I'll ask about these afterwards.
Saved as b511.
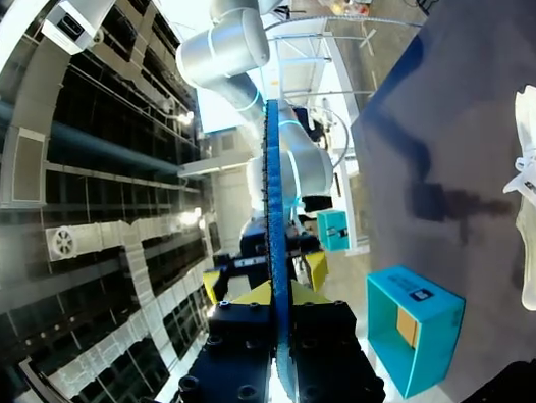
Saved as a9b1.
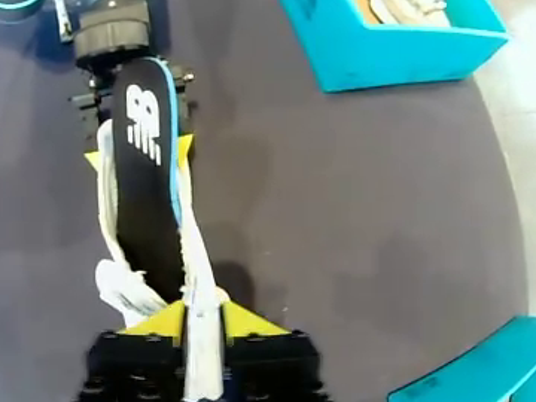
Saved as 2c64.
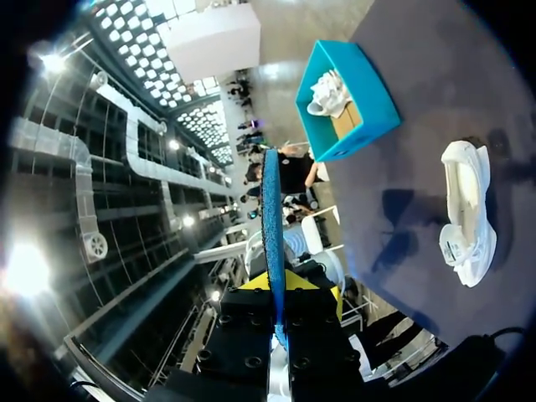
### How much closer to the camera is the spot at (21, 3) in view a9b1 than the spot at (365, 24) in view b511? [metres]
1.32 m

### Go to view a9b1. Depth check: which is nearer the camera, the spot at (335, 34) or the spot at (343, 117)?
the spot at (335, 34)

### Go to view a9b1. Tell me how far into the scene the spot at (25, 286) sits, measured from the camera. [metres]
0.29 m

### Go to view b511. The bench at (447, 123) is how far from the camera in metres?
0.33 m

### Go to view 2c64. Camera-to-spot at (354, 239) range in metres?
0.81 m

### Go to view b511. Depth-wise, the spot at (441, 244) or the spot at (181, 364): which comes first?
the spot at (441, 244)

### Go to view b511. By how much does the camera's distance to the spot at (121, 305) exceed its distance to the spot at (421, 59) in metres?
4.21 m

